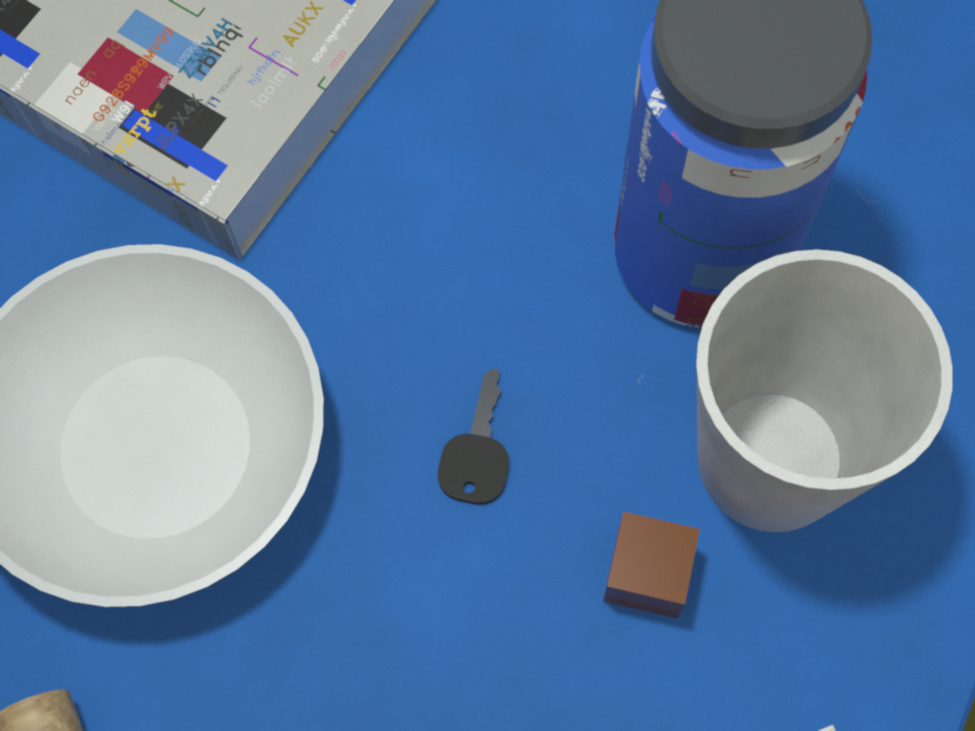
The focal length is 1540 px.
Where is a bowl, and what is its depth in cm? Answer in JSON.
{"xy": [149, 424], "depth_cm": 52.0}
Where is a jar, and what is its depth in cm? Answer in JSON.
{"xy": [733, 140], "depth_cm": 40.7}
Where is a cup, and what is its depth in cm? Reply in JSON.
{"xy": [814, 387], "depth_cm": 50.6}
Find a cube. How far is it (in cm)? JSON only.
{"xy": [652, 565], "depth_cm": 48.0}
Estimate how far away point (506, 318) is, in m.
0.54
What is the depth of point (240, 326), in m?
0.52
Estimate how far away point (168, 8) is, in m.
0.54
